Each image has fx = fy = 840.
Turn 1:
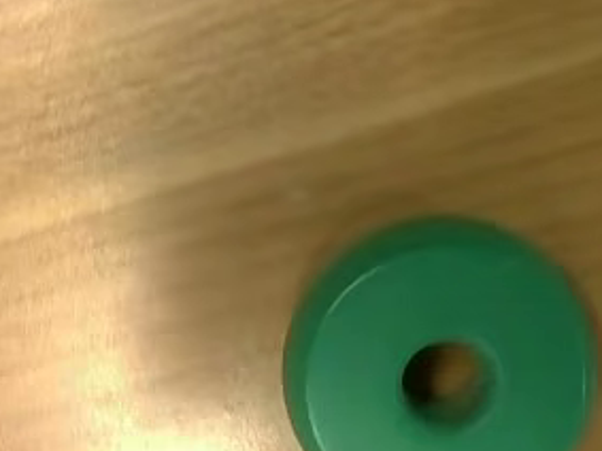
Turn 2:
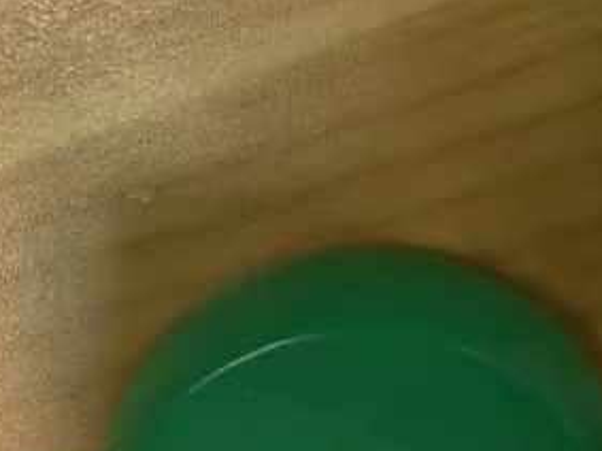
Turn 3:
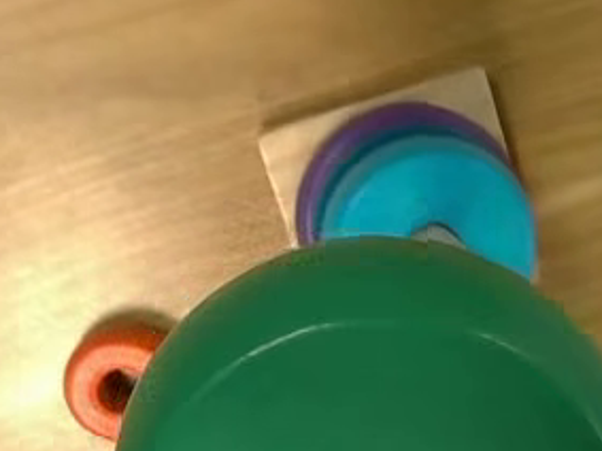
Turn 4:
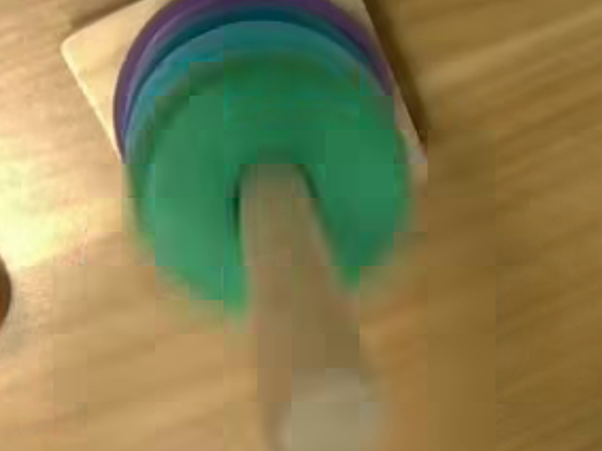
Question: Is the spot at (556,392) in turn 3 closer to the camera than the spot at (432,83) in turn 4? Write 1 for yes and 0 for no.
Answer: 1

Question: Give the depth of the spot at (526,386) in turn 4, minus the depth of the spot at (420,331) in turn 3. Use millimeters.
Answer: 238

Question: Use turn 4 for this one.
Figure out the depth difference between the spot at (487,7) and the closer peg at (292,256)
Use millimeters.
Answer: 137

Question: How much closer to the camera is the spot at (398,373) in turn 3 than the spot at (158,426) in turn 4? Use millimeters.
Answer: 224

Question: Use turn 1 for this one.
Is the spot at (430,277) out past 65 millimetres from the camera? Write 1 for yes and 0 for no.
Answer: 1

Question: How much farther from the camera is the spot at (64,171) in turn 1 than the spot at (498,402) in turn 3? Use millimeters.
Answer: 86

